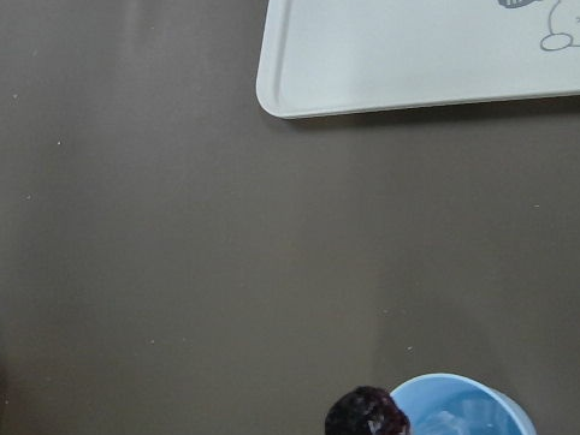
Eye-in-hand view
(1) Which of these is closer to the viewer: point (332, 23) or point (373, 422)?
Solution: In this photo, of point (332, 23) and point (373, 422), the one closer to the camera is point (373, 422).
(2) Quick check: how far is point (332, 23) from point (525, 242)?
Solution: Point (332, 23) and point (525, 242) sit about 9.1 inches from each other.
(3) Point (283, 113) is further than point (567, 123) by how much?
Solution: Measured from the camera, point (283, 113) sits behind point (567, 123) by 4.2 inches.
(4) Estimate depth: point (525, 242).
Solution: Looking through the camera, point (525, 242) is about 12.9 inches away.
(5) What's the depth to point (155, 108)?
Solution: Relative to the camera, point (155, 108) sits at a depth of 20.8 inches.
(6) How far from point (155, 108) is point (1, 302)?
Solution: Taking depth into account, point (1, 302) and point (155, 108) are 9.9 inches apart.
(7) Estimate the camera's range to point (1, 302).
Solution: The distance from the camera to point (1, 302) is 22.8 inches.
